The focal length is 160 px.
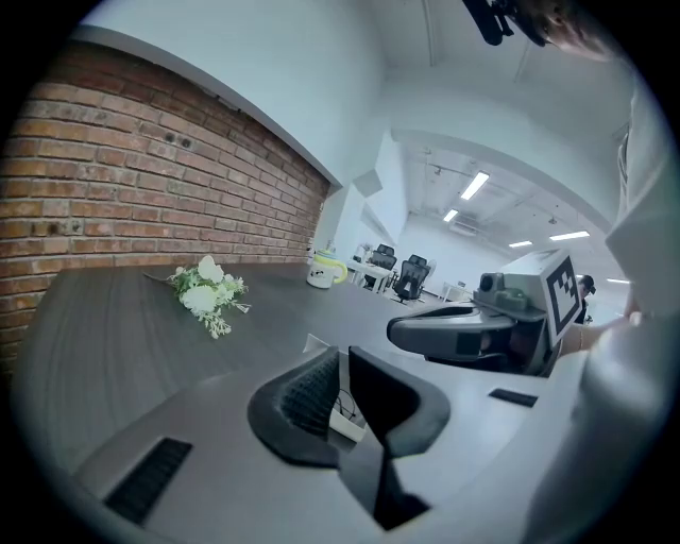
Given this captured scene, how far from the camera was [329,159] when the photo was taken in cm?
95.5

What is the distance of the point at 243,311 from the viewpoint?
1.130 feet

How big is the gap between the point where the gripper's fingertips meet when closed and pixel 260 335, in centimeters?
26.9

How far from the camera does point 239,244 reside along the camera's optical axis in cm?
76.8

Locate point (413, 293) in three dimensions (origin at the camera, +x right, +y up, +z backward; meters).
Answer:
(1.349, -0.412, -2.793)

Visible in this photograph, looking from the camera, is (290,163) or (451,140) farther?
(451,140)

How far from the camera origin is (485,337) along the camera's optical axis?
96 millimetres

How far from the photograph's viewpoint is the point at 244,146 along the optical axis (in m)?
0.57

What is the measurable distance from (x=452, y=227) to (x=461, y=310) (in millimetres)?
5858

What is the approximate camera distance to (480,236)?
4326 mm

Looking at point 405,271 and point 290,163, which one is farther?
point 405,271

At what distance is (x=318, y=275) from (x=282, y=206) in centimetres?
55.9

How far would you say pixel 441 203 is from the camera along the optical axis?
4243 millimetres

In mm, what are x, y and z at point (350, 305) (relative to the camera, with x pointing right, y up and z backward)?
(37, -134, -620)

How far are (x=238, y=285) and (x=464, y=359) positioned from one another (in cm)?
45.6

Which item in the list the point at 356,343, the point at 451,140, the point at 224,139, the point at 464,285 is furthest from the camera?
the point at 464,285

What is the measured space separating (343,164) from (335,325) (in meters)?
1.19

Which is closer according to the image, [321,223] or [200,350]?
[200,350]

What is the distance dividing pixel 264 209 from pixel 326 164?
512mm

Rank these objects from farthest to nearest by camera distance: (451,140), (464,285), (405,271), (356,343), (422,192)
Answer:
(464,285) > (422,192) > (405,271) > (451,140) > (356,343)

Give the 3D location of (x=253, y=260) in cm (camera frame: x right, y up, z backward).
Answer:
(-51.7, 6.3, -88.5)

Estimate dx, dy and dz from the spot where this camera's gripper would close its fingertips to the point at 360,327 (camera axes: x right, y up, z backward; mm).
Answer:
(53, -118, -361)

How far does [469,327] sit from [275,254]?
1079 millimetres

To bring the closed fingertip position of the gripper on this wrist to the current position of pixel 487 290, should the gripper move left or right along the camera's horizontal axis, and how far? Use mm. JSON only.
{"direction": "right", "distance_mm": 151}

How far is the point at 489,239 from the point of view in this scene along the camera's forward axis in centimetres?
420.7

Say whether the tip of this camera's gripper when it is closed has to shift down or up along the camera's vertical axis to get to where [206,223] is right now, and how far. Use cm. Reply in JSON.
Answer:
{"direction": "up", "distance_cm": 26.6}

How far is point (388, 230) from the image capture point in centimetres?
324.6
